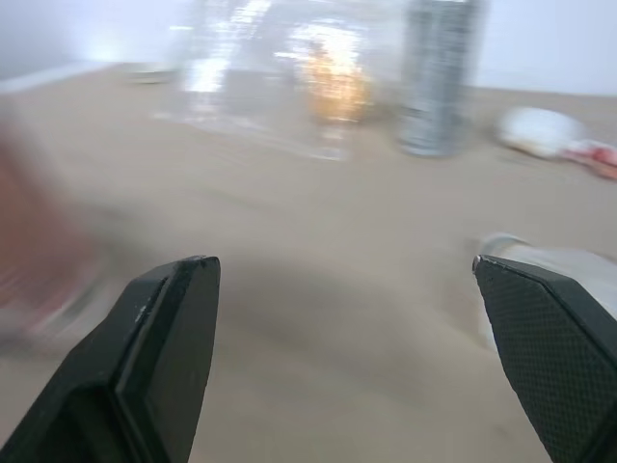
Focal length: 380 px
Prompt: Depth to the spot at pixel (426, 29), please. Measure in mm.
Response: 314 mm

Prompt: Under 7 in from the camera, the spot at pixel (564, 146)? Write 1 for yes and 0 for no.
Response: 0

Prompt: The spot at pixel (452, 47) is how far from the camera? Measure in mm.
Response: 314 mm

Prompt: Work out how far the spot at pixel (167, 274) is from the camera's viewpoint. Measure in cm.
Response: 7.6 cm

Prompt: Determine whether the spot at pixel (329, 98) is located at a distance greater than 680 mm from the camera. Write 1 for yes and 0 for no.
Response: 0

